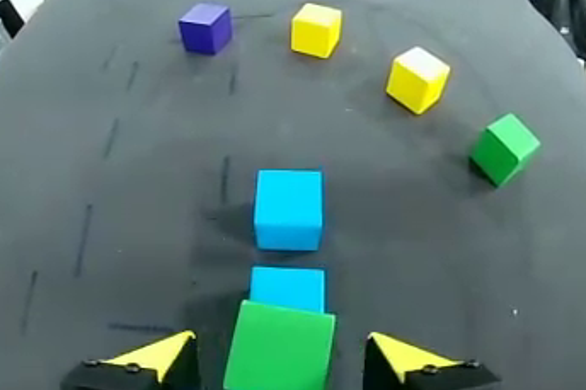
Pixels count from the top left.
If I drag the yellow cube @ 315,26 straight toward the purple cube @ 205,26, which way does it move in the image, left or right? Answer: left
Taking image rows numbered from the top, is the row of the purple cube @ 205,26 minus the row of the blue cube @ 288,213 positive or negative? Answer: negative
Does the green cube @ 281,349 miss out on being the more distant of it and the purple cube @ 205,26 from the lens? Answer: yes
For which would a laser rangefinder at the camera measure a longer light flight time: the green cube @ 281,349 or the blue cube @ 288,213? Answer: the blue cube
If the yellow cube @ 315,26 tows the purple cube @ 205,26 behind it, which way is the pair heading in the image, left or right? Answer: right
